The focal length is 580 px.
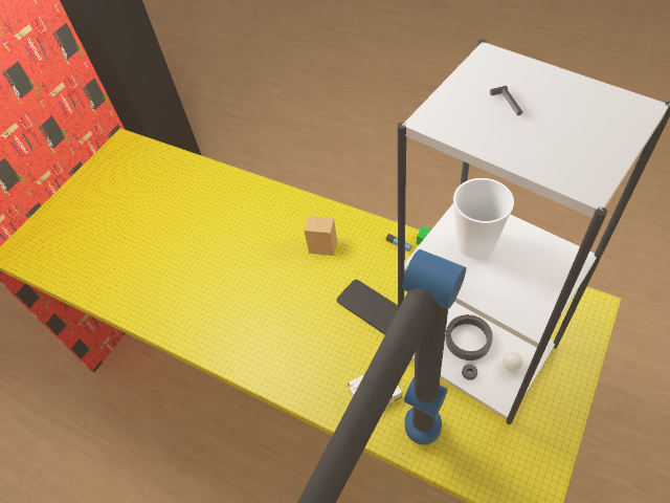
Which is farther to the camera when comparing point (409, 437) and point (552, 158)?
point (409, 437)

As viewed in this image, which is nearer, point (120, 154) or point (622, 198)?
point (622, 198)

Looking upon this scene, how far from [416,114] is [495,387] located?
0.659 metres

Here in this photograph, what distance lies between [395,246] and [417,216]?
94.4 centimetres

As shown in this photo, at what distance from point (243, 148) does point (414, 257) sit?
2092 mm

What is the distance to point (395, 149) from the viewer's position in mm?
2559

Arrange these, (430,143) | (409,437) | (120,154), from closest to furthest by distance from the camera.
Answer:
(430,143) < (409,437) < (120,154)

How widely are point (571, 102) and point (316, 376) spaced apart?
0.757 metres

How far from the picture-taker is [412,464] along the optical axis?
1.102 meters

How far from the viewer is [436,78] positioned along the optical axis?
9.258 ft

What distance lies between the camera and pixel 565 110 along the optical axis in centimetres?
71.0

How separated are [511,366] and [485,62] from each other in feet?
2.067

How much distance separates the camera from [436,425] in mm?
1106

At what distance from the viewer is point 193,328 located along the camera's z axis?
1.323 meters

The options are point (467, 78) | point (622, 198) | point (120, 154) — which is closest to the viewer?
point (467, 78)

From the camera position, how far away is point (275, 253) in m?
1.429

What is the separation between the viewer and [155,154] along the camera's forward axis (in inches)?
66.12

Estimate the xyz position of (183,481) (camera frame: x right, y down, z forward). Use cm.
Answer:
(-47.0, 71.4, 179.0)

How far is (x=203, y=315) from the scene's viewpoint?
4.397 ft

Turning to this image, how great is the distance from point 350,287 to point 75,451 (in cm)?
117.7

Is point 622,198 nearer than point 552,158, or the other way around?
point 552,158

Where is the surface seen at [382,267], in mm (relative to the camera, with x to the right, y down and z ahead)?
(114, 39, 1375)

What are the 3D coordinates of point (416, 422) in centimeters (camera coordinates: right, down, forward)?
(15.3, 32.2, 108.2)
